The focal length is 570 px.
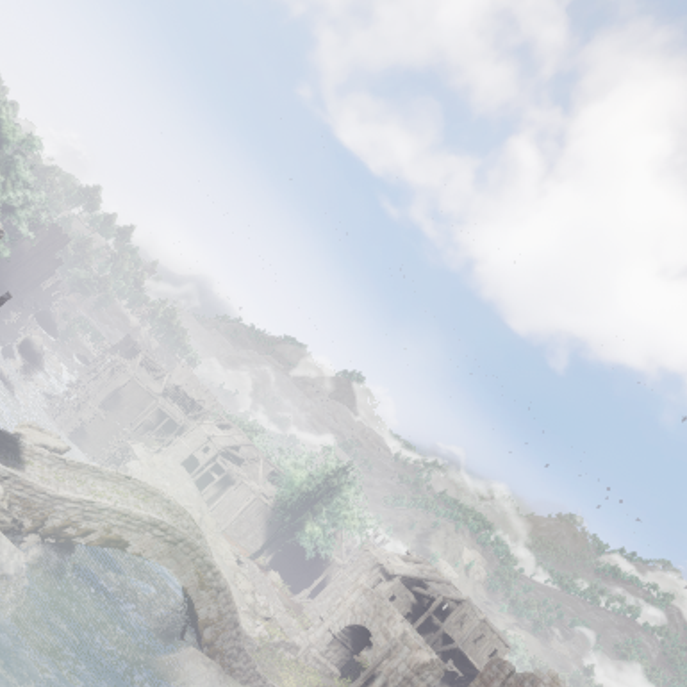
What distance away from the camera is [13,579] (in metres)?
19.0

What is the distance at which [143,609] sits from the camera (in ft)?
93.1

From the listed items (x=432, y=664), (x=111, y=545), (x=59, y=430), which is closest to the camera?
(x=111, y=545)

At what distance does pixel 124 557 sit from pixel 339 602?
13826 millimetres

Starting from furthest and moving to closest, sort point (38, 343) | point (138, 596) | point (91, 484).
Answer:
point (38, 343) > point (138, 596) > point (91, 484)

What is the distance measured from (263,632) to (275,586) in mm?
15972

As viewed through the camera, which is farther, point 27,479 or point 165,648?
point 165,648

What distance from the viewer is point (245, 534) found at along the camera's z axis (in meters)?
58.4

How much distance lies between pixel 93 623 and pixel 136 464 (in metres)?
34.2

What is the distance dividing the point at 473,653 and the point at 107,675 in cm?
3105

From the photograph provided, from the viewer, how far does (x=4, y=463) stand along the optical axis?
2302 cm

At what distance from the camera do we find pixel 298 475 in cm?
5579

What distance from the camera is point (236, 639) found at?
2675cm

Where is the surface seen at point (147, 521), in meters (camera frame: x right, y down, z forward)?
(-8.17, 7.53, 23.66)

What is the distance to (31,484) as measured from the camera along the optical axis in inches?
842

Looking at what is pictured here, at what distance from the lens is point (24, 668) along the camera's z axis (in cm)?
1734

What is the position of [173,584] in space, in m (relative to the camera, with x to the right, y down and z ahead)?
(-10.86, 15.60, 36.10)

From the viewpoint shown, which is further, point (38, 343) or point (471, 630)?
point (38, 343)

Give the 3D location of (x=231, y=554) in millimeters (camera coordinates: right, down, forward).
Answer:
(-8839, 16764, 44352)

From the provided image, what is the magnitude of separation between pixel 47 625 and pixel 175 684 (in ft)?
22.0

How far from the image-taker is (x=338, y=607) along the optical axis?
35978 mm

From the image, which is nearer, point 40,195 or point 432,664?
point 432,664

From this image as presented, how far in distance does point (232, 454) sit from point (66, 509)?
5065 centimetres
